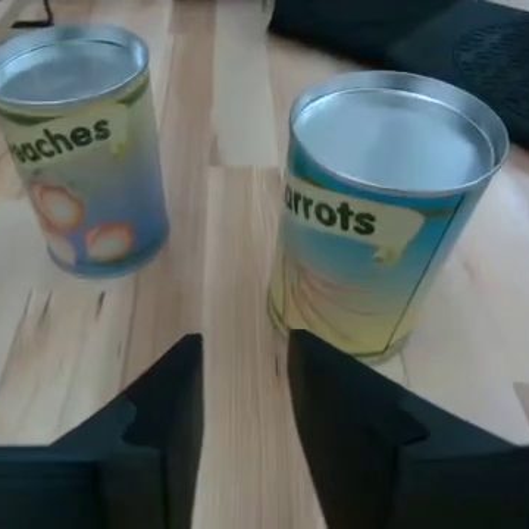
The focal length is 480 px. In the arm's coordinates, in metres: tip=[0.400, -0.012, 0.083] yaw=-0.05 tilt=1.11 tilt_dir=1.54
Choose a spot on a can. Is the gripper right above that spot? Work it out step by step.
Can: pixel (398, 141)
Going straight down, the gripper lands at: (235, 490)
Gap right in the image ≈ 0.053 m
Gap up in the image ≈ 0.073 m
Image right, in the arm's axes = (cos(yaw), sin(yaw)) = (cos(-0.05), sin(-0.05)) = (0.999, -0.050)
Image up, in the arm's axes = (-sin(yaw), cos(yaw)) = (0.050, 0.999)
Move = gap right × image right + gap up × image up = 0.053 × (0.999, -0.050) + 0.073 × (0.050, 0.999) = (0.057, 0.070) m
Goal = tip + move = (0.400, -0.012) + (0.057, 0.070) = (0.457, 0.058) m
Length of the move = √(0.057² + 0.070²) = 0.090 m
Lined up (within 0.02 m)? 0.090 ≥ 0.02, so no
